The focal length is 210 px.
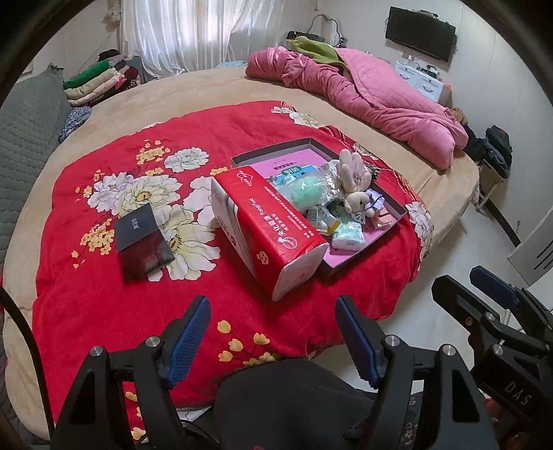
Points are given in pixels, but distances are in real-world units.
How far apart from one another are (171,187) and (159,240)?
0.549ft

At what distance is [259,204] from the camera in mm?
261

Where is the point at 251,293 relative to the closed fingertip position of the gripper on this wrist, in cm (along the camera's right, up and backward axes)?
(-3.1, -3.4, -14.9)

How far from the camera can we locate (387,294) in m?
0.33

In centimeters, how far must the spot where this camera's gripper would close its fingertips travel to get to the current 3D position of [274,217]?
13.6

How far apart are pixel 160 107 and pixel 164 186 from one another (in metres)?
0.62

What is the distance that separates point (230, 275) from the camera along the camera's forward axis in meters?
0.30

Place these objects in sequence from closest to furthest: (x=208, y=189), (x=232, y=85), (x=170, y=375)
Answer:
1. (x=170, y=375)
2. (x=208, y=189)
3. (x=232, y=85)

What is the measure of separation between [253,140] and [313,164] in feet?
0.58

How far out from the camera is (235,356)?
0.23 m

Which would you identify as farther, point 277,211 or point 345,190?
point 345,190

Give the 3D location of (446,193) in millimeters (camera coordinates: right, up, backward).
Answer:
(524, 147, -481)

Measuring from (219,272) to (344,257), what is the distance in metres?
0.19

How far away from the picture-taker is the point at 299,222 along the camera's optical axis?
0.25 metres

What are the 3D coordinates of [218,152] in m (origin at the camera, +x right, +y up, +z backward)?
(-0.138, 0.219, -0.476)

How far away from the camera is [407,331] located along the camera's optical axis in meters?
0.72

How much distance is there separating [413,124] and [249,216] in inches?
27.92

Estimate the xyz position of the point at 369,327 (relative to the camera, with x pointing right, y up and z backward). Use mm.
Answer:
(42, -38, -83)

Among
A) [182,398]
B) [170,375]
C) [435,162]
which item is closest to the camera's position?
[170,375]

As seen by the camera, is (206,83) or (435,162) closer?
(435,162)

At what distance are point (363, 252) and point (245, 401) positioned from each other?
10.93 inches

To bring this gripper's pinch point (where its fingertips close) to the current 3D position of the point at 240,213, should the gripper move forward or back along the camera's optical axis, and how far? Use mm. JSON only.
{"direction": "forward", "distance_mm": 122}

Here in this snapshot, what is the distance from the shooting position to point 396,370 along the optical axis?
0.06m

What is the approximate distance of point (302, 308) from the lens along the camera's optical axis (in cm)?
27.4

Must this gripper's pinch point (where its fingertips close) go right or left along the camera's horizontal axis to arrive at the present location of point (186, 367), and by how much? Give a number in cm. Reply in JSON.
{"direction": "left", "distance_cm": 3.9}

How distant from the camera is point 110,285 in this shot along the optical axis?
0.26 metres

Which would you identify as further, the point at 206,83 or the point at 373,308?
the point at 206,83
